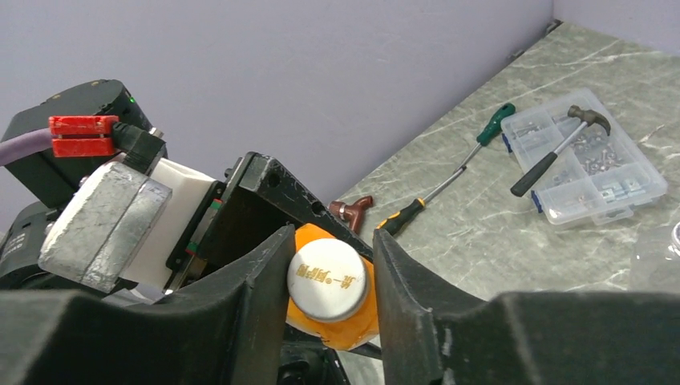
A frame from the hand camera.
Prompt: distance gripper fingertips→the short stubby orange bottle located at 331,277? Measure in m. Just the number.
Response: 0.025

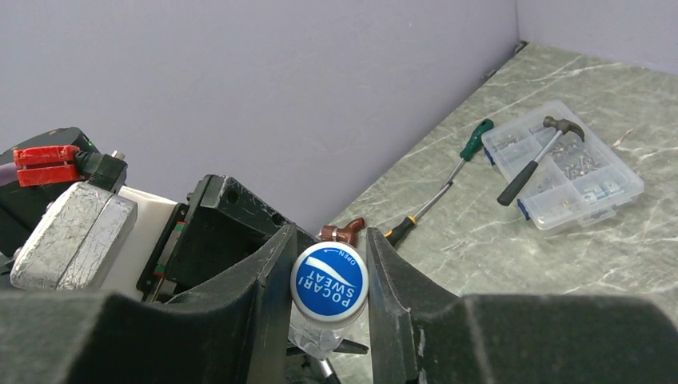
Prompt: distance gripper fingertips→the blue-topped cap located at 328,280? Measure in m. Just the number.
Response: 0.032

